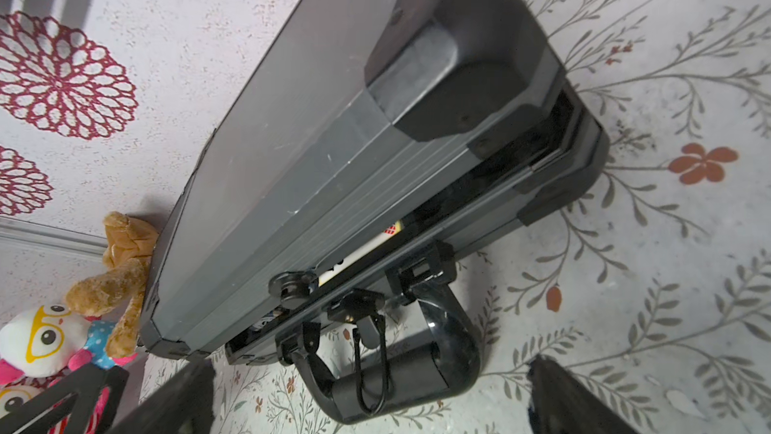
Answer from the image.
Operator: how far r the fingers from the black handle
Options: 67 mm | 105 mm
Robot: 105 mm
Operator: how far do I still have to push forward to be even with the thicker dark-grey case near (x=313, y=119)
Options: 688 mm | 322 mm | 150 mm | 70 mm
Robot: 70 mm
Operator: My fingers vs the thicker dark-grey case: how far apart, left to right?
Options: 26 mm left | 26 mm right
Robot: 26 mm left
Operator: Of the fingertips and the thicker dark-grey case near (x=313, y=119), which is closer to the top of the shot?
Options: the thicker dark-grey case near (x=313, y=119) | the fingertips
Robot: the thicker dark-grey case near (x=313, y=119)
